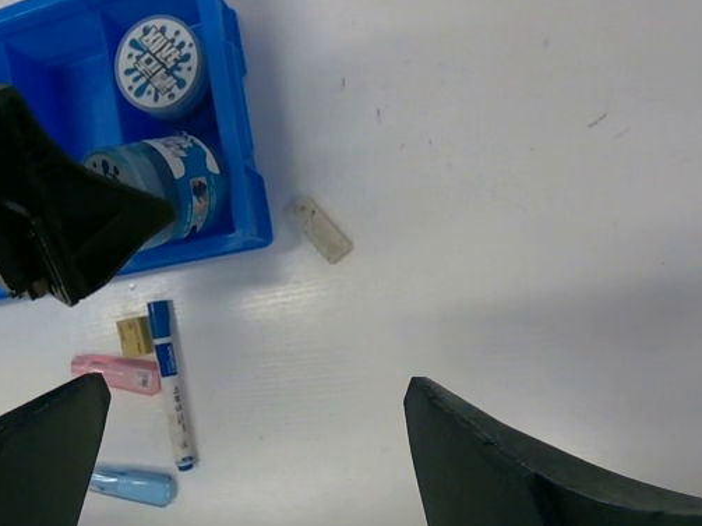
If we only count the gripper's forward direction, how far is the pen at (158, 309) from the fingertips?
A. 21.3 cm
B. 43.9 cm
A
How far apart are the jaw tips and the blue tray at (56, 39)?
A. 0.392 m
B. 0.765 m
A
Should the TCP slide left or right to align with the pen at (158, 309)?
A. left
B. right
A
